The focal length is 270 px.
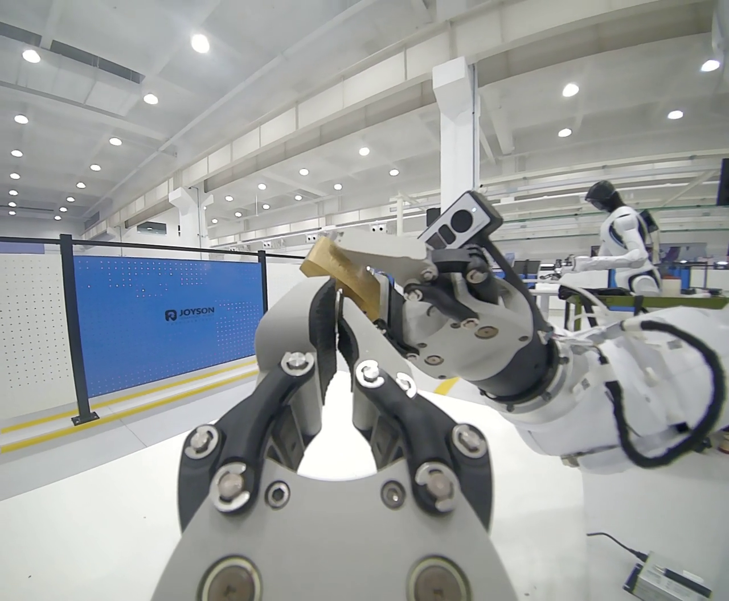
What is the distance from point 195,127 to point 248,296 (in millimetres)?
4627

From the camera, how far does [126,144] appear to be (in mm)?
4954

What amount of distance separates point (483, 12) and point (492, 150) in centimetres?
278.2

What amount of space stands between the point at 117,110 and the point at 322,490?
6197 mm

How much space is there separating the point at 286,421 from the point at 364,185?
22.501 ft

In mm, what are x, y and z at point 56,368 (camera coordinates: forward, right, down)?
(1485, -1702, 380)

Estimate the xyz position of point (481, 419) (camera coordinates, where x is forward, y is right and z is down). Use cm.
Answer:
(50.7, 25.9, 21.9)

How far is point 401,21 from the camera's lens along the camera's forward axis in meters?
3.124

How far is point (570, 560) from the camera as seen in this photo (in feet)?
0.793

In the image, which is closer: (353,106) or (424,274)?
(424,274)

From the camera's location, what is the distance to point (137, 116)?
4.407 metres

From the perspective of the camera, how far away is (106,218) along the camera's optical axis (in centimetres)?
658.1

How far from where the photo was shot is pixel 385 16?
311.3 cm

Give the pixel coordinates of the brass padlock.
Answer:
(342, 274)

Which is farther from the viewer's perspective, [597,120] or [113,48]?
[597,120]

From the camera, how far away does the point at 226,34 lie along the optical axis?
10.732 ft

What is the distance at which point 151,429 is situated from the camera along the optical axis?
1.541m

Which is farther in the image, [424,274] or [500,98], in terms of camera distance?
[500,98]
